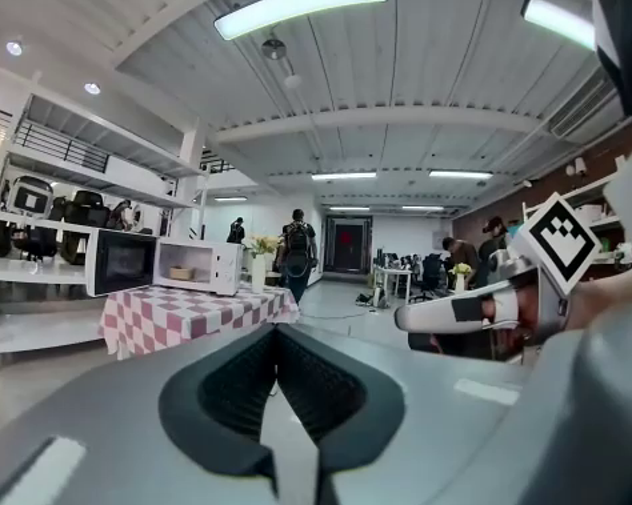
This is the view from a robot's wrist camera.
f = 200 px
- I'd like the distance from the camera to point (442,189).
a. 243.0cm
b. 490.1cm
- b
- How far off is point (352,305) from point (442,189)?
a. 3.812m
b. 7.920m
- a
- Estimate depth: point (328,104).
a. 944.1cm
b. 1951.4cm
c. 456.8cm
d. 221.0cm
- d
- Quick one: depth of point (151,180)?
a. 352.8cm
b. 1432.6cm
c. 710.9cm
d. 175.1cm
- a
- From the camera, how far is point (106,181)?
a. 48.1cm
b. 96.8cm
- b
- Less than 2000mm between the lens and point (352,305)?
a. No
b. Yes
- a
